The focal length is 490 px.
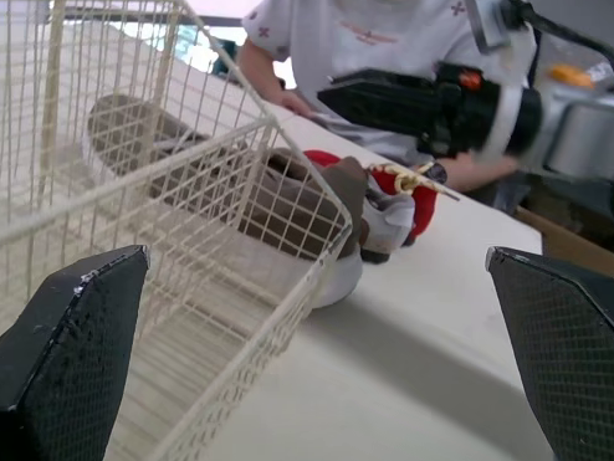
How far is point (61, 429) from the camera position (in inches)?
2.41

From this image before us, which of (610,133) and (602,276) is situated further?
(610,133)

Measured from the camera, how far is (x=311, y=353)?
337 millimetres

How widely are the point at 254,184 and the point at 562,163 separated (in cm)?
20.2

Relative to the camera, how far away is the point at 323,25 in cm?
89.0

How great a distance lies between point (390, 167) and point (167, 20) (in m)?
0.29

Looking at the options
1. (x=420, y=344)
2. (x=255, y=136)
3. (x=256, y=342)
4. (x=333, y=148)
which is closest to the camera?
(x=256, y=342)

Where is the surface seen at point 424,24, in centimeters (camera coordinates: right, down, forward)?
(20.8, -36.6, 87.4)

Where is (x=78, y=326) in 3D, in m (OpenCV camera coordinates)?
(-0.032, 0.013, 0.066)

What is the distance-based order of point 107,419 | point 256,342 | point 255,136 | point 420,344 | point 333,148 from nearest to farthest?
point 107,419 < point 256,342 < point 255,136 < point 420,344 < point 333,148

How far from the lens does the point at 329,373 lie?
32.8 centimetres

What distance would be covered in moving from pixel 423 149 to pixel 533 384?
0.26 meters

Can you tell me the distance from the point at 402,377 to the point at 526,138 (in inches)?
7.16

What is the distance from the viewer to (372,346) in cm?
36.8

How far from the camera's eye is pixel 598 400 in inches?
2.80

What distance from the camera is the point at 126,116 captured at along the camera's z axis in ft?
1.00

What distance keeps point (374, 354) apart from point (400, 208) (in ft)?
0.51

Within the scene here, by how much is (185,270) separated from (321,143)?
0.52 meters

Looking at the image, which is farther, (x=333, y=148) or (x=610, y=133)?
(x=333, y=148)

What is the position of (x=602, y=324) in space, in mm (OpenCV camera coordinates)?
(41, 13, 71)

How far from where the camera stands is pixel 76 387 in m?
0.07

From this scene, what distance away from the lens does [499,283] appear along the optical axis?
9.8 centimetres

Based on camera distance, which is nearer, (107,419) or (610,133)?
(107,419)
